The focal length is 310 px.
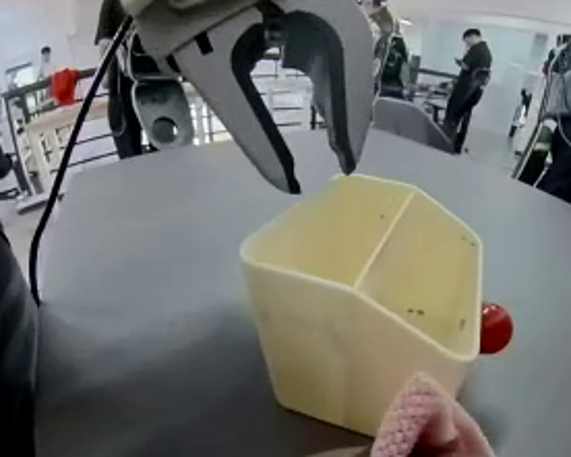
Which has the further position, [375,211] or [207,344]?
[207,344]

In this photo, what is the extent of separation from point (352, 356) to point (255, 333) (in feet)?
0.390

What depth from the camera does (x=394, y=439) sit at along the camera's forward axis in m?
0.071

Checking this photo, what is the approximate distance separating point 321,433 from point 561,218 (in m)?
0.534

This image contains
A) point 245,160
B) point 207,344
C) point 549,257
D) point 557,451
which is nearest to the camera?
point 557,451

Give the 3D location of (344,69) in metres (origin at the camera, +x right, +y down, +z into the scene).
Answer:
(0.028, -0.089, 0.167)

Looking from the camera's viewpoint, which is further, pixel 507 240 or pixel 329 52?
pixel 507 240

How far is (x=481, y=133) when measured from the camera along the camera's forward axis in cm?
464.5

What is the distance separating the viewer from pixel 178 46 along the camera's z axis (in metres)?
0.165

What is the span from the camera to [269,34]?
0.175 m

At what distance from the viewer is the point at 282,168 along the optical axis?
0.176 m

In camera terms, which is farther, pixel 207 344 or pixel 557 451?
pixel 207 344

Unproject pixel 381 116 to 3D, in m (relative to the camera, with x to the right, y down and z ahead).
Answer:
(0.411, -0.523, 1.372)

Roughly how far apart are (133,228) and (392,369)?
37.5cm

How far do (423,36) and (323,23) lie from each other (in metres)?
6.245

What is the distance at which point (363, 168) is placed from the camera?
58.8 centimetres

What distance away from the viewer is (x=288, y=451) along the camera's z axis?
147 mm

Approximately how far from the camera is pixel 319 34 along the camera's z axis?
171 millimetres

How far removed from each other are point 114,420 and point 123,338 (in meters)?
0.073

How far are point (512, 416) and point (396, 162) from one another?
22.56 inches

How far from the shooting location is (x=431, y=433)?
0.241ft

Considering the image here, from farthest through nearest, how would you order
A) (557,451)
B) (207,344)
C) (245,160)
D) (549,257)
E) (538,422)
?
(245,160) > (549,257) > (207,344) > (538,422) > (557,451)

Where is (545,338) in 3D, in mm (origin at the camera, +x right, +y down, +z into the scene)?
(211, 86, 185)
